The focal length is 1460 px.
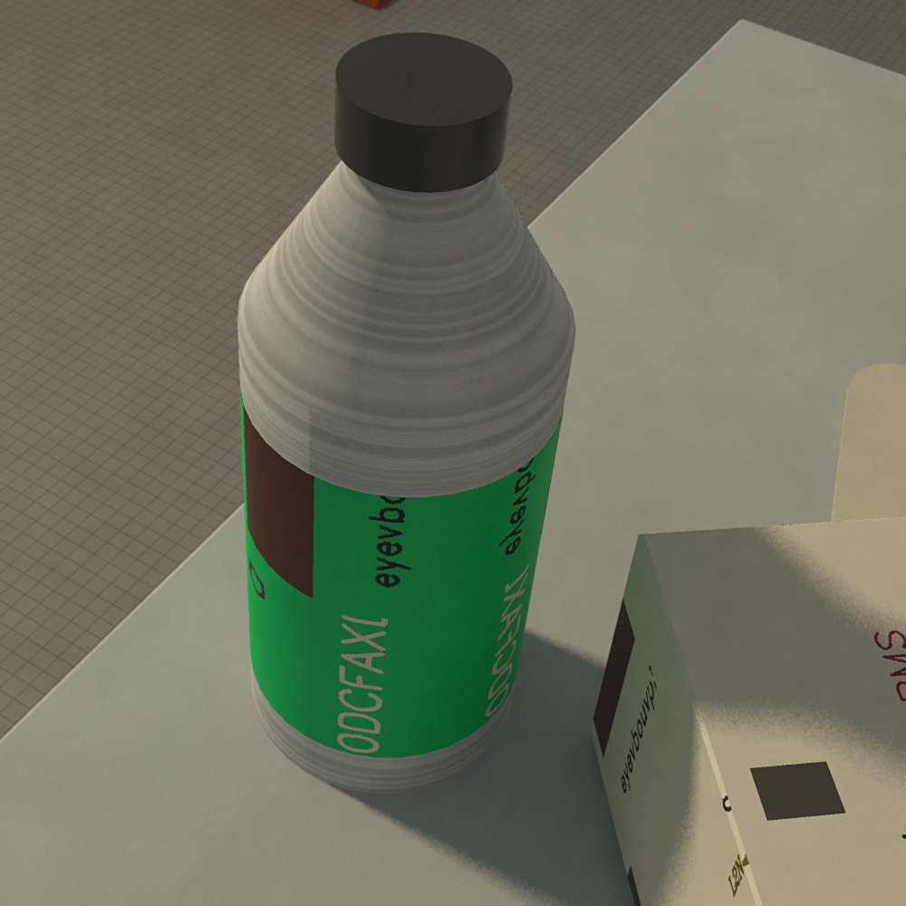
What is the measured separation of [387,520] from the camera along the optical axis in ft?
0.906

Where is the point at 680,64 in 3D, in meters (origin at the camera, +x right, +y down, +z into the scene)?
(0.352, -0.600, 2.252)

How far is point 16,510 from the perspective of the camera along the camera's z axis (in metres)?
1.505

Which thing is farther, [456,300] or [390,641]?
[390,641]

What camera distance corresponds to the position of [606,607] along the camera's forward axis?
389mm

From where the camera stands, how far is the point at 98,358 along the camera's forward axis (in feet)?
5.506

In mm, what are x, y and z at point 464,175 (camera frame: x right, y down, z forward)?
(2, -47, 245)

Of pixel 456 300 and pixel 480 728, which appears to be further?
pixel 480 728

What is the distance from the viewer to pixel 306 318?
261 mm

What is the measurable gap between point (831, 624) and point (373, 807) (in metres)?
0.117

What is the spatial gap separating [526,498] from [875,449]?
18.6 centimetres

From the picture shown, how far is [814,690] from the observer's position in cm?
28.0

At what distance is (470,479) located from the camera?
0.272 m

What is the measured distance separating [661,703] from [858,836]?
5.1 centimetres

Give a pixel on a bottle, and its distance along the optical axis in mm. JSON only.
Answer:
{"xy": [399, 428], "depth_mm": 259}

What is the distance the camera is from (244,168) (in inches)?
77.44

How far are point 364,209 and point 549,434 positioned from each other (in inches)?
2.39

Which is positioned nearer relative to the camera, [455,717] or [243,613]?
[455,717]
